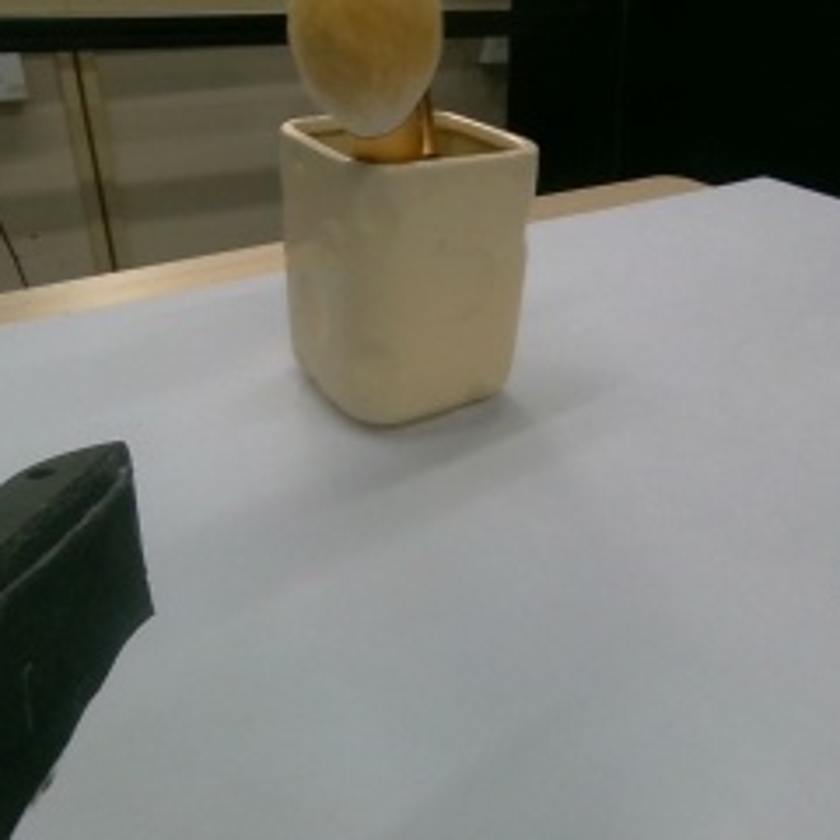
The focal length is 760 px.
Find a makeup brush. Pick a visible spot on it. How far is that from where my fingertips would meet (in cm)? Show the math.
Where the fingertips would meet: pixel (485, 470), depth ≈ 11.4 cm
Makeup brush: pixel (365, 43), depth ≈ 20.4 cm
Ahead = object depth - fingertip depth = 20.4 - 11.4 = 9.0 cm
Right of the fingertips ≈ -2.5 cm
Down from the fingertips ≈ -10.9 cm
Distance = sqrt(ahead^2 + right^2 + down^2) = sqrt(9.0^2 + (-2.5)^2 + (-10.9)^2) = 14.4 cm
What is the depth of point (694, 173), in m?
1.372
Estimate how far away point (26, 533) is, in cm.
7.1
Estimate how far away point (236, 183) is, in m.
1.564
